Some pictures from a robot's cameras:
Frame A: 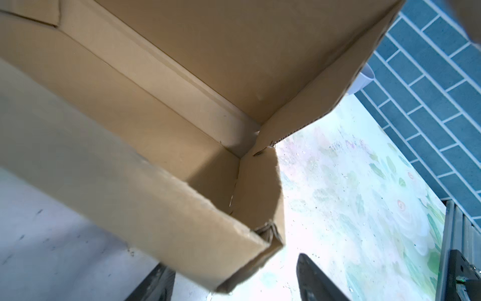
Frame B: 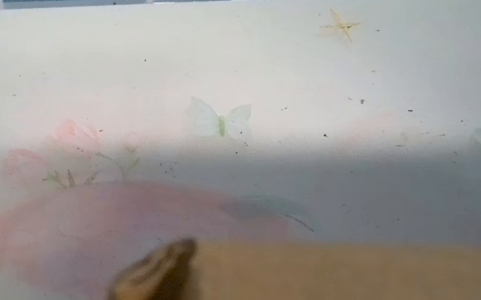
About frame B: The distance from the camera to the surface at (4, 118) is 0.23 m.
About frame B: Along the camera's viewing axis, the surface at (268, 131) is 0.29 m out.
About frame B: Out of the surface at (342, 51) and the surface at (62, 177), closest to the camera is the surface at (62, 177).
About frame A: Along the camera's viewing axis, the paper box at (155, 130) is 0.17 m out.
